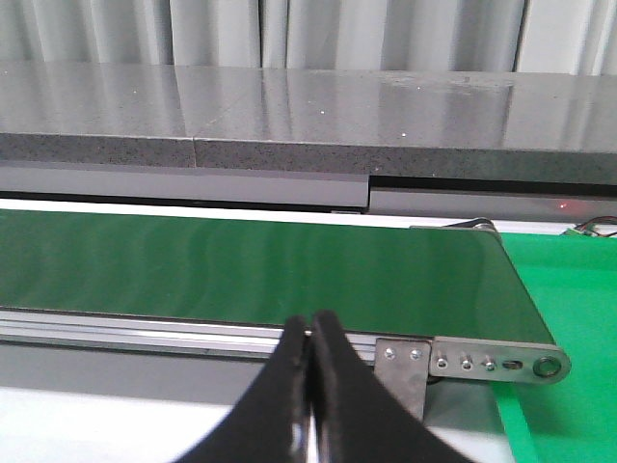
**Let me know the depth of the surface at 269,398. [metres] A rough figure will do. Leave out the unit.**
0.08

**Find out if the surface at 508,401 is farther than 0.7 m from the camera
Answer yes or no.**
No

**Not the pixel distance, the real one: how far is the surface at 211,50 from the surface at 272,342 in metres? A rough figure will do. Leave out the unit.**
1.10

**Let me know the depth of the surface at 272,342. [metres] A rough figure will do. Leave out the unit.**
0.31

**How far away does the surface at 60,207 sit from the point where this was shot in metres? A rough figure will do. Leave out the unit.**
0.64

